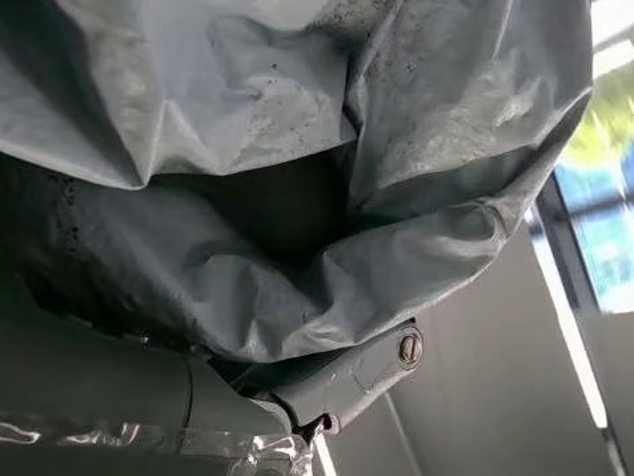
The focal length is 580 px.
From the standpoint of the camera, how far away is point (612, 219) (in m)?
3.05

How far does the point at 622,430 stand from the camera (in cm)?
312.2

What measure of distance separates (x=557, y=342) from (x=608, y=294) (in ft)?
1.31

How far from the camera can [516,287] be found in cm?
337.5

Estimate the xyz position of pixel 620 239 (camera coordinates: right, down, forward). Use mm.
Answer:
(1676, 7, 3039)

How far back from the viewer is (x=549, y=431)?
11.319 ft

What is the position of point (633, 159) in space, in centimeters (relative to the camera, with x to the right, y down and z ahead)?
(166.2, -41.4, 288.8)

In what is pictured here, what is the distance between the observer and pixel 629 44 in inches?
109.55

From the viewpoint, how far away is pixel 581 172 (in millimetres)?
3129

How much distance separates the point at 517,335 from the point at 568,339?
32.0 centimetres

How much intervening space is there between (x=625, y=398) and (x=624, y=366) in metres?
0.20

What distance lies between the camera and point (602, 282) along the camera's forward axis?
316.7 centimetres

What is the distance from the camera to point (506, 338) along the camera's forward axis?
3526mm
